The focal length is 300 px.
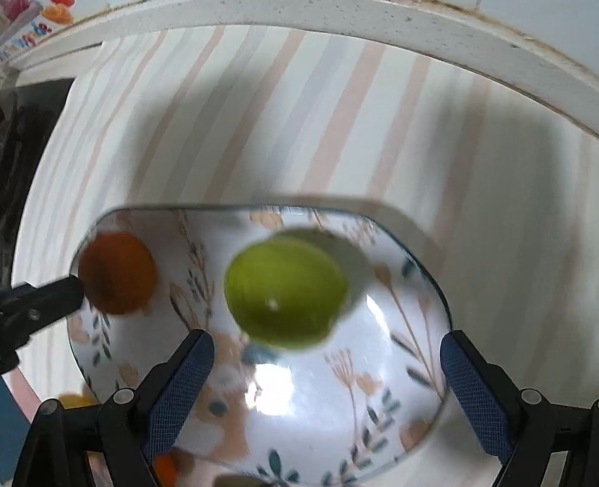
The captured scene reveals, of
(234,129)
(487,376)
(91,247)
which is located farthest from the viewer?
(234,129)

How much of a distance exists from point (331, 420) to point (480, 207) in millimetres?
155

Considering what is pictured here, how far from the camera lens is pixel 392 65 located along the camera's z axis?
0.587ft

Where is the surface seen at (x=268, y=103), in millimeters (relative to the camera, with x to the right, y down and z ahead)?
(-23, -98, 197)

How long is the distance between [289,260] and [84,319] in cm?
19.6

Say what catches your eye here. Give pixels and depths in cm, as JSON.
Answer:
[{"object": "green fruit", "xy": [285, 292], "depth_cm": 12.2}, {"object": "floral plate", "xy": [392, 407], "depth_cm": 14.3}, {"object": "white raised ledge", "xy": [377, 15], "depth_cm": 15.8}]

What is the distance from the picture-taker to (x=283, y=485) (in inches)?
6.47

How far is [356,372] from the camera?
0.514 feet

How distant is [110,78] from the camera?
0.830ft

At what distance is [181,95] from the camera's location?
21.9 centimetres

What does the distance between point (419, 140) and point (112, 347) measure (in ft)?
0.887

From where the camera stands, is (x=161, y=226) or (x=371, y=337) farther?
(x=161, y=226)

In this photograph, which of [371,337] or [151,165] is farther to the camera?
[151,165]

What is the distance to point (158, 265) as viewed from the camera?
0.629 feet

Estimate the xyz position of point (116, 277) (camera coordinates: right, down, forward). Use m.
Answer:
(-0.107, 0.019, 0.152)

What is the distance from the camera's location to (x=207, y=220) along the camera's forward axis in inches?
6.72

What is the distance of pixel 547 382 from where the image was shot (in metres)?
0.131

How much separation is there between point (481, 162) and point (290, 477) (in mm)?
223
